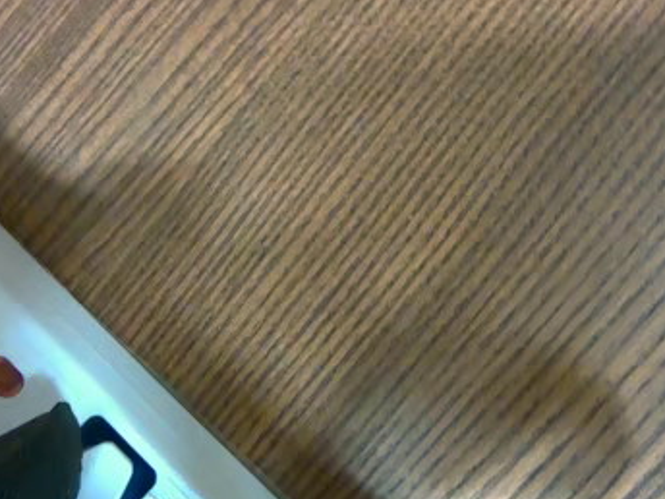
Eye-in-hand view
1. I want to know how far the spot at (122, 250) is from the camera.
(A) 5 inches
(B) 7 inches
(A) 5 inches
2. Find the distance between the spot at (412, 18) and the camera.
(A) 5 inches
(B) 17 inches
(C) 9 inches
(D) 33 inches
(A) 5 inches
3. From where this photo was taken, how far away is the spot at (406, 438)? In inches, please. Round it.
5 inches
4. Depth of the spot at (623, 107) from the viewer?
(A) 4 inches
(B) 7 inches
(A) 4 inches
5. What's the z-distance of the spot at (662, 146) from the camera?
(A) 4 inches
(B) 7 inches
(A) 4 inches
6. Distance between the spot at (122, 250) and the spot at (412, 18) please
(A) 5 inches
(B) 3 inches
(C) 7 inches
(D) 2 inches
(B) 3 inches
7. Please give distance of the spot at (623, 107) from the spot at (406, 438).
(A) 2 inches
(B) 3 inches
(B) 3 inches
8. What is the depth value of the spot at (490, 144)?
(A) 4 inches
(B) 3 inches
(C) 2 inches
(A) 4 inches
